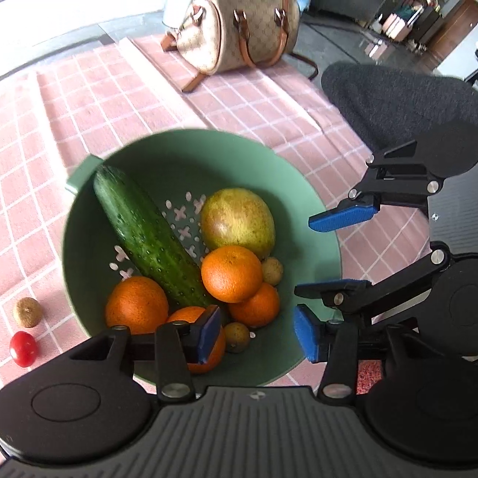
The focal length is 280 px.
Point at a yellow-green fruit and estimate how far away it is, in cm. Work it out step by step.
Location: (236, 216)
Edge pixels: (200, 213), (274, 228)
Size in the image = √((274 - 200)² + (228 - 213)²) = 76 px
Actual size ≈ 6.0 cm
Distance from the camera = focal length · actual size / size in the image = 280 · 6.0 / 76 = 22.1 cm
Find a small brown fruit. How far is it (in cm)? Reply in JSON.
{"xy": [28, 312], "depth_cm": 15.3}
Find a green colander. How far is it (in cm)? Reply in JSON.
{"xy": [181, 166], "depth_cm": 22.4}
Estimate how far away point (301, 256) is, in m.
0.235
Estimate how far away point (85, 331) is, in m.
0.122
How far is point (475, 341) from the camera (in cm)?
7.8
